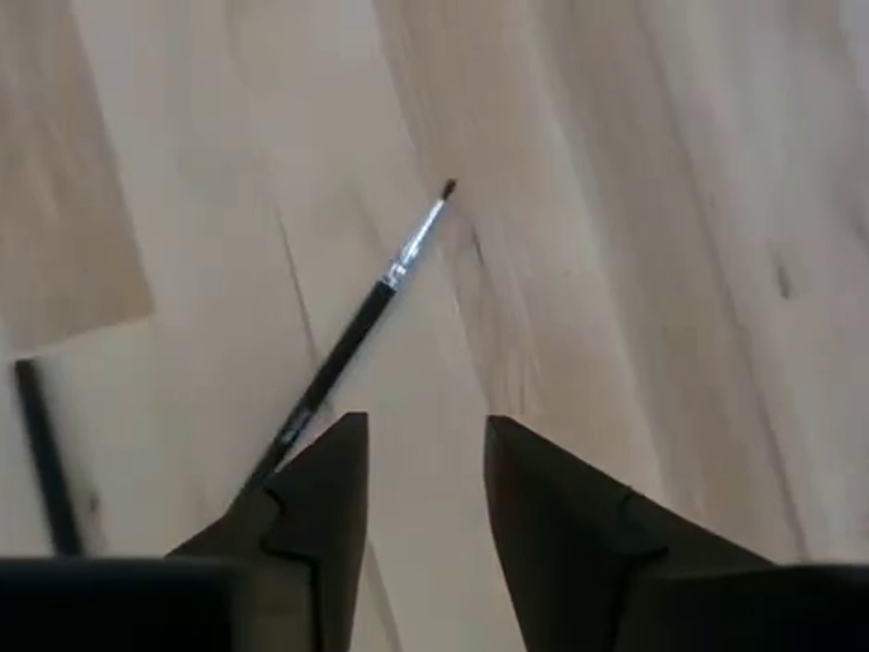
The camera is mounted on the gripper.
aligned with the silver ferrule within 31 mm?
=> yes
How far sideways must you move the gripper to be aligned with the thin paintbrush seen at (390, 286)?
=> 5 mm to the left
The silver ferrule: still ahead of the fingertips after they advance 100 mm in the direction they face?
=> no
